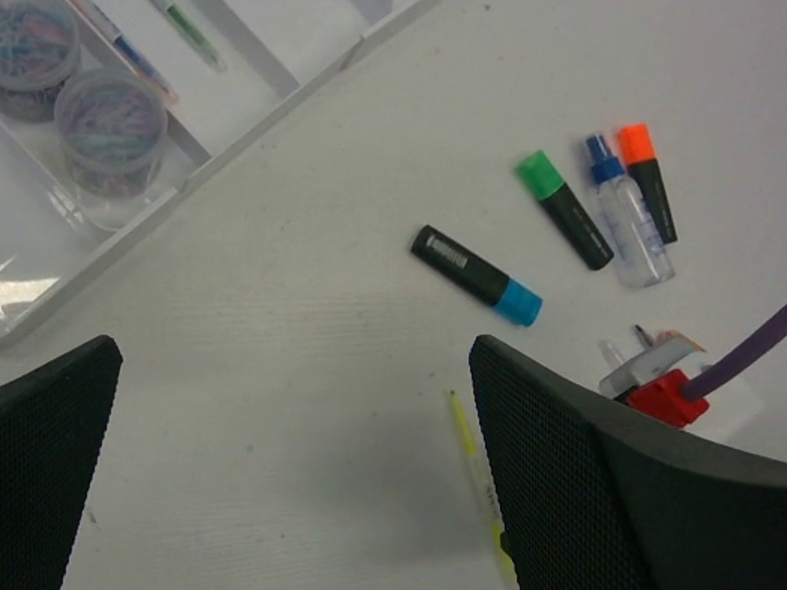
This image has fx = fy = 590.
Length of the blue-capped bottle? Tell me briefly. Around 12.7 cm long.
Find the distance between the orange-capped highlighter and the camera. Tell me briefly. Close to 49.4 cm.
